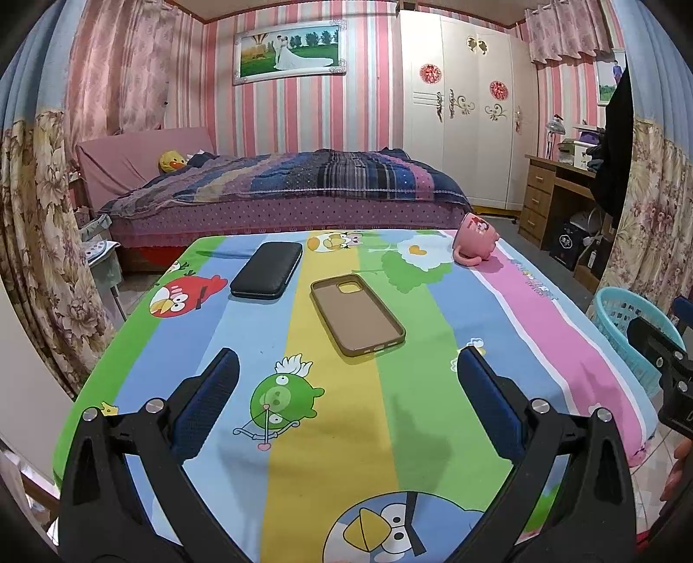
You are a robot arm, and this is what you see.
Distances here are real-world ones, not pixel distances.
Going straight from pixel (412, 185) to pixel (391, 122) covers 2.09 meters.
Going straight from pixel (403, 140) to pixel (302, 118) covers 1.26 meters.
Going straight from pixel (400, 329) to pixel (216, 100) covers 3.54 meters.
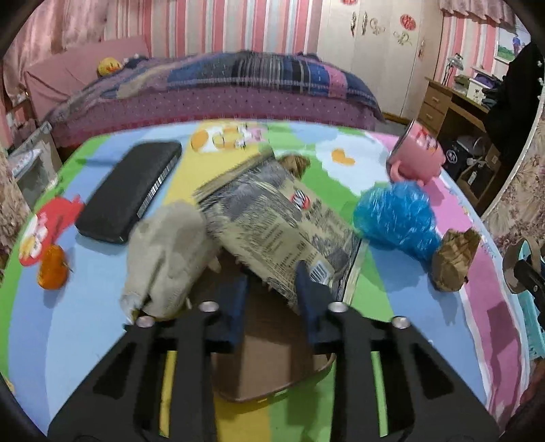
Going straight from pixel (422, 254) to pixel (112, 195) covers 0.31 meters.
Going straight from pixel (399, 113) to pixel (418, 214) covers 2.78 meters.
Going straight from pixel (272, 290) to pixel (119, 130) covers 1.25 meters.
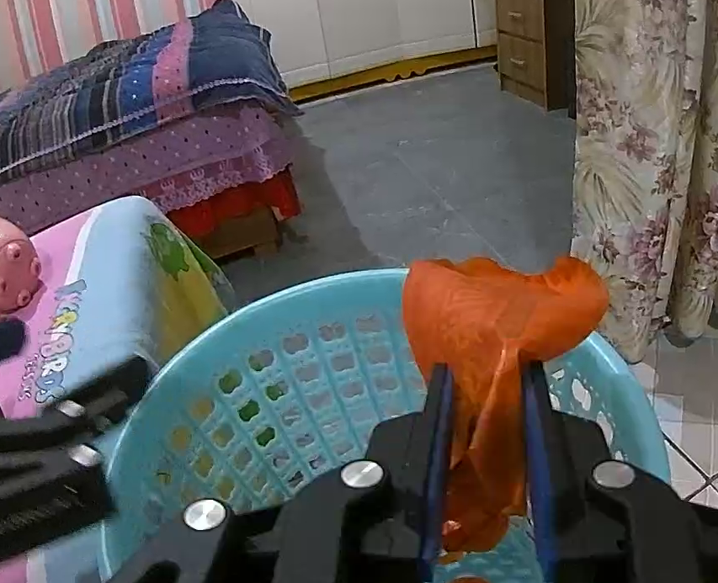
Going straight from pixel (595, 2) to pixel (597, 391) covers 0.49 meters.
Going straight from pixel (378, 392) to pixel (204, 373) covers 0.11 meters.
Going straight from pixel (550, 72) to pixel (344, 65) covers 1.09 meters.
